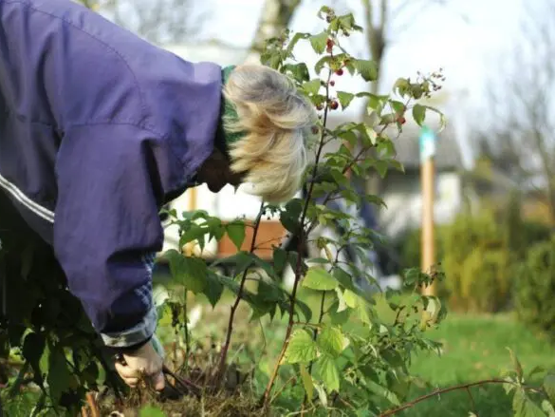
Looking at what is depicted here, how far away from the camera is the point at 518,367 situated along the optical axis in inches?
107

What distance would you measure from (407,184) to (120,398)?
34.4m

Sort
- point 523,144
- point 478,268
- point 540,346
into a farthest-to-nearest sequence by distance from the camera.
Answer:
1. point 523,144
2. point 478,268
3. point 540,346

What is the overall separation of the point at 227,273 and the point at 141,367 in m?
1.11

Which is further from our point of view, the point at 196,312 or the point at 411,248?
the point at 411,248

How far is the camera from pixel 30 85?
2.13m

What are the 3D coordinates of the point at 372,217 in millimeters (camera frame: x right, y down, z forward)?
(1269, 127, 12521)

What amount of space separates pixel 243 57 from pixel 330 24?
872 cm

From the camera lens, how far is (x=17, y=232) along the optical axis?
2.51 m

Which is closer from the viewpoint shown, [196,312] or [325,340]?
[325,340]

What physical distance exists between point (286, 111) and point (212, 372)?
3.76 feet

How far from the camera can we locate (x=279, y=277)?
10.1ft

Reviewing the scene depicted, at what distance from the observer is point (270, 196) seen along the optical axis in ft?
7.75

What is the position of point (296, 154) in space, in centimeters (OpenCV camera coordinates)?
(5, -13, 230)

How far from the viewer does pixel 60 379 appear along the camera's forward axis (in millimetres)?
2806

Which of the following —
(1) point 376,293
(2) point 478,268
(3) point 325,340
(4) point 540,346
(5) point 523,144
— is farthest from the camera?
(5) point 523,144

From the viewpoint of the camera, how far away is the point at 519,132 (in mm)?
39507

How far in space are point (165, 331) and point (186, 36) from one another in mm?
15723

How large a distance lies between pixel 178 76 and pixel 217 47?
406 inches

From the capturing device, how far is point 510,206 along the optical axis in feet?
46.5

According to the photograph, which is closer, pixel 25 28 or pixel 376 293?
pixel 25 28

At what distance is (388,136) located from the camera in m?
3.01

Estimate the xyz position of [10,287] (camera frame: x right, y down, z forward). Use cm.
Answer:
(-75, 22, 264)
